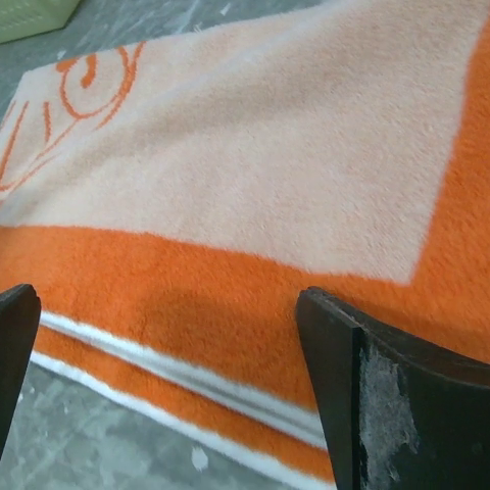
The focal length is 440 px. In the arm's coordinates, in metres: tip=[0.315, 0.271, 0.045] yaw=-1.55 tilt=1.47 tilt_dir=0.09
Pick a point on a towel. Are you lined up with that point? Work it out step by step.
Towel: pixel (348, 147)
Going straight down, the gripper lands at: (209, 326)
Error right in the image: about 0.065 m
Error up in the image: about 0.056 m
Image right, in the arm's axes = (cos(yaw), sin(yaw)) = (cos(-1.55), sin(-1.55)) = (0.021, -1.000)
Image up, in the arm's axes = (-sin(yaw), cos(yaw)) = (1.000, 0.021)
Move = error right * image right + error up * image up = 0.065 * (0.021, -1.000) + 0.056 * (1.000, 0.021) = (0.057, -0.064) m
Goal = tip + move = (0.315, 0.271) + (0.057, -0.064) = (0.372, 0.207) m
Length of the move = sqrt(0.057^2 + (-0.064)^2) = 0.086 m
Lined up (within 0.02 m)? 0.086 >= 0.02, so no
